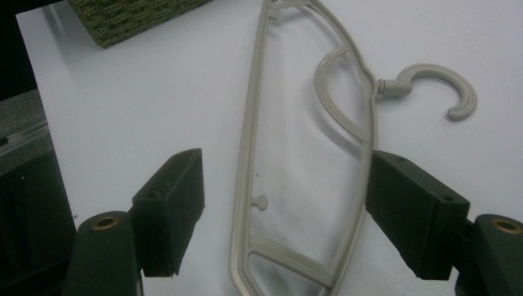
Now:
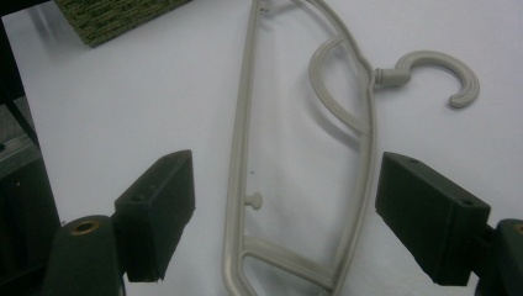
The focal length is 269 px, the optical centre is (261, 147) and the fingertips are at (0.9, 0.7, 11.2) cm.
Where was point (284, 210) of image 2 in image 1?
[287, 212]
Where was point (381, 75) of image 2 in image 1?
[384, 86]
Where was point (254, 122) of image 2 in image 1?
[261, 127]
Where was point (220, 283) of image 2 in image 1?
[226, 279]
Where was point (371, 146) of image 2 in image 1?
[371, 154]
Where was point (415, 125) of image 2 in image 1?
[414, 135]
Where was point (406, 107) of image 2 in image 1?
[406, 118]
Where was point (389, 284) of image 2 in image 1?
[384, 285]
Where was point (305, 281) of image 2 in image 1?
[306, 280]
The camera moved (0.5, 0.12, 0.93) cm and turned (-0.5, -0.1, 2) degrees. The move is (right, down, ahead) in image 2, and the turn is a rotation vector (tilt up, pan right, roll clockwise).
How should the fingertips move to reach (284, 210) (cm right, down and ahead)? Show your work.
In image 1: (287, 212)
Lens distortion: small
Corrected for the turn = (287, 212) rotated by (0.5, 0.1, -2) degrees = (290, 209)
Shift in x = 290 − 284 = 6 px, too small to triangulate
Estimated depth ≈ 17.4 cm
Right of the camera = (x − centre x) × depth ÷ focal length = (284 − 261) × 17.4 ÷ 269 = 1.5 cm
Down from the camera = (y − centre y) × depth ÷ focal length = (210 − 147) × 17.4 ÷ 269 = 4.1 cm
From the fingertips = (right, down, depth) − fingertips = (1.5, 4.1, 17.4) − (0.9, 0.7, 11.2) = (0.6, 3.4, 6.2) cm
Between the fingers? no
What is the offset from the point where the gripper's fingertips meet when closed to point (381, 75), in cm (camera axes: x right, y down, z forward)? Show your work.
In image 1: (384, 86)
Lens distortion: small
Corrected for the turn = (384, 86) rotated by (0.5, 0.1, -2) degrees = (383, 79)
Shift in y = 79 − 75 = 4 px, too small to triangulate
Estimated depth ≈ 21.2 cm
Right of the camera = (x − centre x) × depth ÷ focal length = (381 − 261) × 21.2 ÷ 269 = 9.5 cm
Down from the camera = (y − centre y) × depth ÷ focal length = (75 − 147) × 21.2 ÷ 269 = -5.7 cm
From the fingertips = (right, down, depth) − fingertips = (9.5, -5.7, 21.2) − (0.9, 0.7, 11.2) = (8.6, -6.4, 10.0) cm
Between the fingers? no
